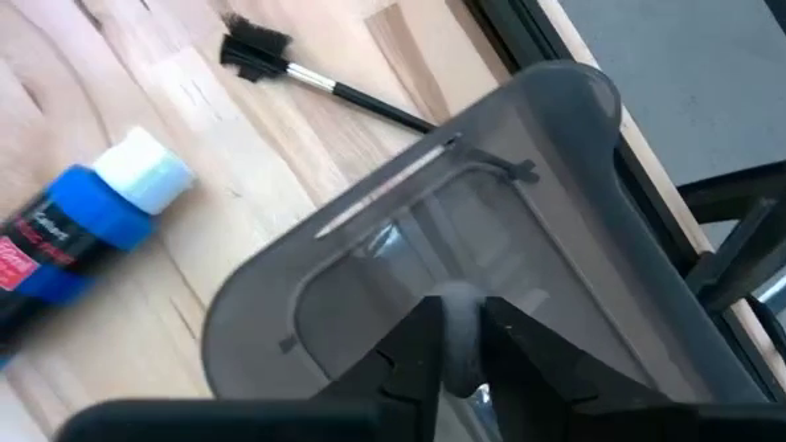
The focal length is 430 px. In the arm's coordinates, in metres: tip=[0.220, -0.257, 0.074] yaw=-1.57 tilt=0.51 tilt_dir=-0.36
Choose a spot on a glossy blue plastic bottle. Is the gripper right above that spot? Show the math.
Glossy blue plastic bottle: pixel (73, 238)
Going straight down, the gripper lands at: (464, 312)
Offset right in the picture ≈ -0.120 m
Offset up in the picture ≈ 0.022 m
Picture right, in the arm's axes = (cos(yaw), sin(yaw)) = (cos(-1.57), sin(-1.57)) = (0.001, -1.000)
Picture up, in the arm's axes = (-sin(yaw), cos(yaw)) = (1.000, 0.001)
Move = offset right · picture right + offset up · picture up = -0.120 · (0.001, -1.000) + 0.022 · (1.000, 0.001) = (0.022, 0.120) m
Goal = tip + move = (0.220, -0.257) + (0.022, 0.120) = (0.242, -0.137) m
Length of the move = √(0.022² + 0.120²) = 0.122 m
Lined up (within 0.02 m)? 0.122 ≥ 0.02, so no
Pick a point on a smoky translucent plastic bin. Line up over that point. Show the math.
Smoky translucent plastic bin: pixel (556, 199)
Going straight down, the gripper lands at: (464, 312)
Offset right in the picture ≈ 0.071 m
Offset up in the picture ≈ 0.050 m
Picture right, in the arm's axes = (cos(yaw), sin(yaw)) = (cos(-1.57), sin(-1.57)) = (0.001, -1.000)
Picture up, in the arm's axes = (-sin(yaw), cos(yaw)) = (1.000, 0.001)
Move = offset right · picture right + offset up · picture up = 0.071 · (0.001, -1.000) + 0.050 · (1.000, 0.001) = (0.050, -0.071) m
Goal = tip + move = (0.220, -0.257) + (0.050, -0.071) = (0.270, -0.328) m
Length of the move = √(0.050² + (-0.071)²) = 0.087 m
Lined up before moving (within 0.02 m)? 0.087 ≥ 0.02, so no
